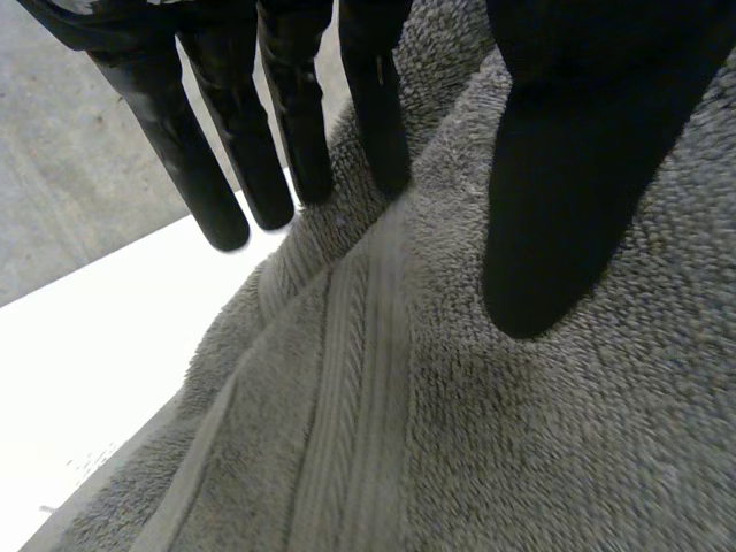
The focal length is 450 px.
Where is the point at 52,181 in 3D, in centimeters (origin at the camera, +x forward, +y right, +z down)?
(52.6, -37.2, -11.6)

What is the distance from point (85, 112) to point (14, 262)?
196 millimetres

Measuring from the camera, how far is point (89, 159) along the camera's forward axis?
1.800 ft

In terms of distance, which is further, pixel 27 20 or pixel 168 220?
pixel 168 220

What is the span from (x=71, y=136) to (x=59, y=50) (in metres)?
0.094

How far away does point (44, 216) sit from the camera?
52.5 centimetres

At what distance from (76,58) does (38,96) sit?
64 mm

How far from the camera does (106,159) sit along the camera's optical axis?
1.842ft

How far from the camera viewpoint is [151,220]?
0.609 metres

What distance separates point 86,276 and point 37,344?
14.0 cm

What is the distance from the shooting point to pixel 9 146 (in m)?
0.495

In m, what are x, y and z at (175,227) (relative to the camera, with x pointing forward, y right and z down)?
(0.601, -0.258, -0.070)

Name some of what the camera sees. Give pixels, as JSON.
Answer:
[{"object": "towel", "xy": [380, 438]}]

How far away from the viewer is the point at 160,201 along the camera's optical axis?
0.614m

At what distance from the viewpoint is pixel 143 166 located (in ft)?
1.942

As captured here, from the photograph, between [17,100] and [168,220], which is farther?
[168,220]

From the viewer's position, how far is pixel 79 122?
0.537m
